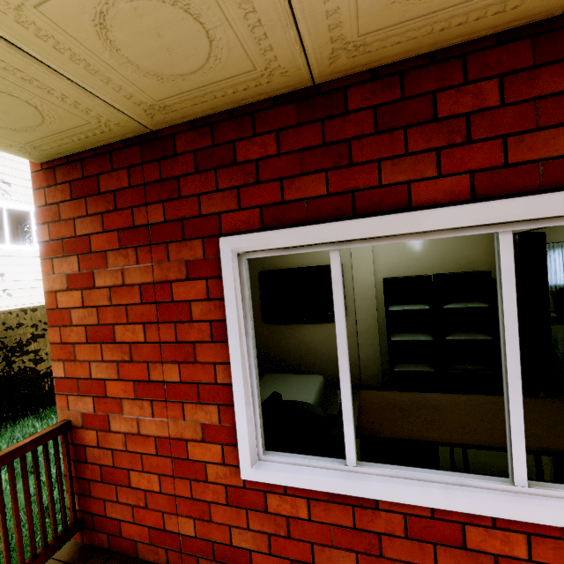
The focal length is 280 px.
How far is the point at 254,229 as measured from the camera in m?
1.56

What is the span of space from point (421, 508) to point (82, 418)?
2223mm

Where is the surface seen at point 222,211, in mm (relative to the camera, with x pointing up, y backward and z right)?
(406, -1613, -340)

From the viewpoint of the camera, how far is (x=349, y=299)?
14.0ft

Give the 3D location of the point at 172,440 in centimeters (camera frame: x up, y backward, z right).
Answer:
(-101, -181, -70)

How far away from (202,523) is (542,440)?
208cm

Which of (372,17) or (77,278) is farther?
(77,278)

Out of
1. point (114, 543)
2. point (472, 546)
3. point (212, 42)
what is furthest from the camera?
point (114, 543)

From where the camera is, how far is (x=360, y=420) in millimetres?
1968

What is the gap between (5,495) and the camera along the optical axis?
12.2 ft

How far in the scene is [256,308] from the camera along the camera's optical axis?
186 inches

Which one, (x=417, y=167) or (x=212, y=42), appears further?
(x=417, y=167)

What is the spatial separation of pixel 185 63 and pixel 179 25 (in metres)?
0.19

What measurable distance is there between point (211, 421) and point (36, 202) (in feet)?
6.55

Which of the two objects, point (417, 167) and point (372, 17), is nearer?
point (372, 17)

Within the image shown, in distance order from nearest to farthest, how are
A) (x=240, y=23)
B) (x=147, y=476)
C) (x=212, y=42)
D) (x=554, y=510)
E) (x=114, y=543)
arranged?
(x=240, y=23), (x=212, y=42), (x=554, y=510), (x=147, y=476), (x=114, y=543)

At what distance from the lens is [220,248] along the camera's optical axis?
62.9 inches

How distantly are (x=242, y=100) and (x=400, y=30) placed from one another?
2.55ft

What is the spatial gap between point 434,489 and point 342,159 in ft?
5.44

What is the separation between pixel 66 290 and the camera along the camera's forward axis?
2010mm

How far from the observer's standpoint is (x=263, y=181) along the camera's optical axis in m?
1.53

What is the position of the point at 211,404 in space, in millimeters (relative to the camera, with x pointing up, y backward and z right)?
(-738, -1706, -429)

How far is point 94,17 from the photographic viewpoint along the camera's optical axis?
97 cm
